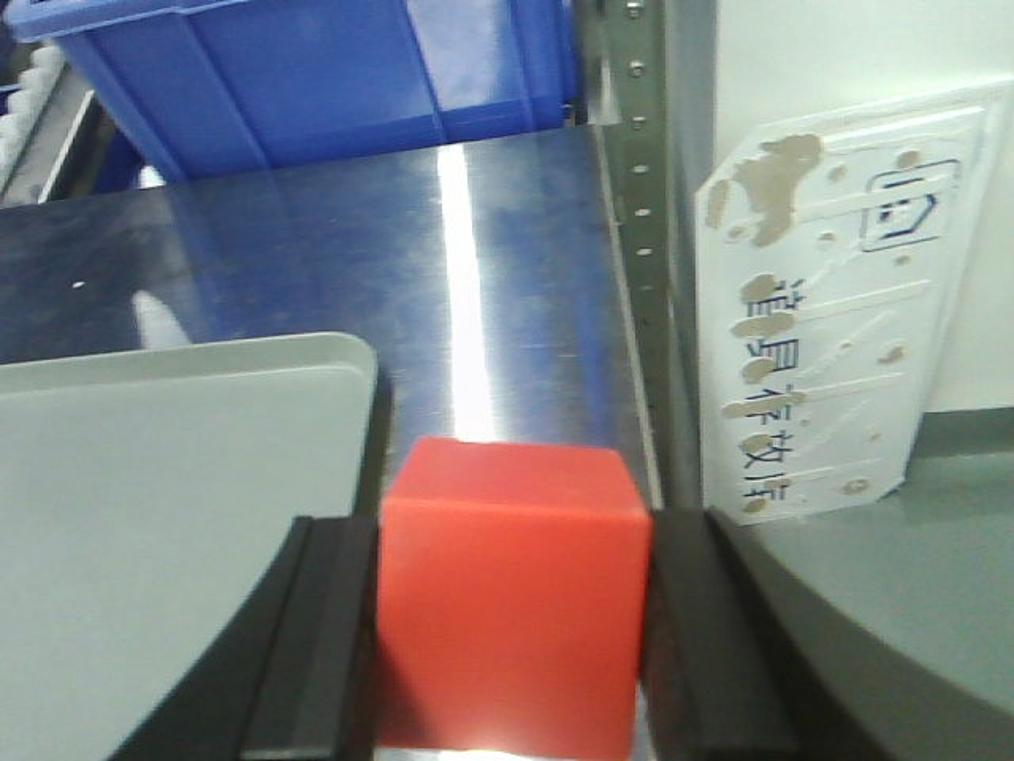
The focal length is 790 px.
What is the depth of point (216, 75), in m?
0.519
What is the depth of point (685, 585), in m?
0.096
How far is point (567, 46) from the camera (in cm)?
53.1
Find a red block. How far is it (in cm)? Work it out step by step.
Pixel: (515, 543)
Edge pixels: (380, 589), (642, 607)
Apparent size = √((642 - 380)² + (607 - 589)²) = 263 px
True size ≈ 3.2 cm
Depth = focal length · true size / apparent size = 790 · 3.2 / 263 = 9.6 cm
